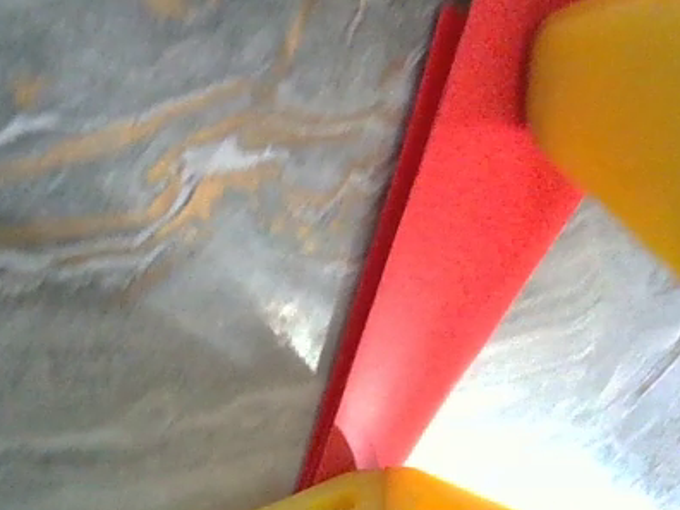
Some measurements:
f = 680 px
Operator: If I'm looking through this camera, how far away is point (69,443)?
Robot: 6.6 centimetres
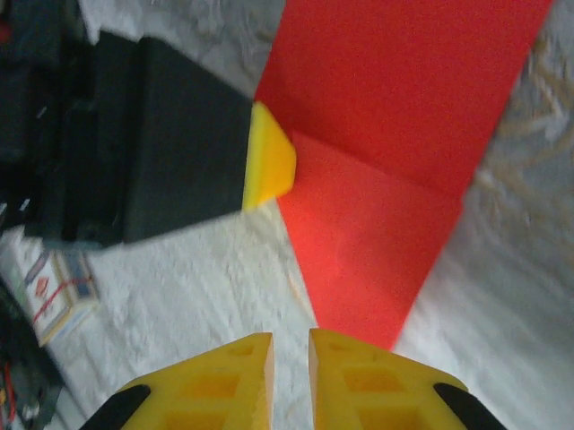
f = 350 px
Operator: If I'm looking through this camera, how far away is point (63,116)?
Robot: 9.2 centimetres
